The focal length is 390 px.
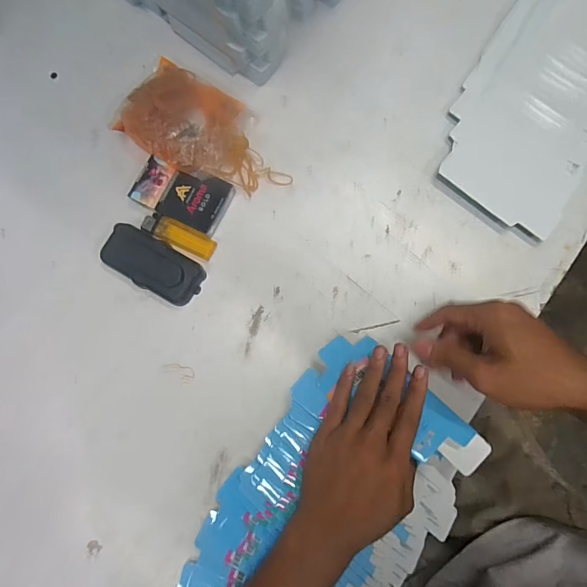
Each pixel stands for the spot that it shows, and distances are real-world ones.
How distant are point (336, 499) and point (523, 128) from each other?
41.6 cm

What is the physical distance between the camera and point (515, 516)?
0.383 m

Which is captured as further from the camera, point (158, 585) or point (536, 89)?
point (536, 89)

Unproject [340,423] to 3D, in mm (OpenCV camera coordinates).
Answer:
(42, 116, 346)

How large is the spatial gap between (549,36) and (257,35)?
0.316m

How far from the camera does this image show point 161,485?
38.9 centimetres

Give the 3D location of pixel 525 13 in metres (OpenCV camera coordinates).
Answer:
(0.257, -0.311, 0.428)

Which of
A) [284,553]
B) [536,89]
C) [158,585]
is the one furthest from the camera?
[536,89]

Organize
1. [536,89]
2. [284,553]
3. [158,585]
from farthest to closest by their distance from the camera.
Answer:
[536,89]
[158,585]
[284,553]

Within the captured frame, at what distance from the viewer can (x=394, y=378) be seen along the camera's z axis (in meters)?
0.345

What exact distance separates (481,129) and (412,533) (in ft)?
1.361

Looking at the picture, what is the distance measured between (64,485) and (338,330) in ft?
1.074

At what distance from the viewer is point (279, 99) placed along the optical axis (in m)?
0.437

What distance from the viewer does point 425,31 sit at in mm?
445

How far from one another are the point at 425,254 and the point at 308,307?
13.7 centimetres

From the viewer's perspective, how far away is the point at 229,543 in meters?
0.362

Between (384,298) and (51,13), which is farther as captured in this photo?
(51,13)

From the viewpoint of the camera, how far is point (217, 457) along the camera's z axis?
38.8 cm

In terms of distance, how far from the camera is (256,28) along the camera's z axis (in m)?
0.370

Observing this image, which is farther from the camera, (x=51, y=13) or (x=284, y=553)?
(x=51, y=13)

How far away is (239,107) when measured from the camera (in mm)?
428

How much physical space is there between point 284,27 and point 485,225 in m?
0.298

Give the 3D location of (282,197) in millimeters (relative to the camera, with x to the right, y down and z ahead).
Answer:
(-12, -106, 424)
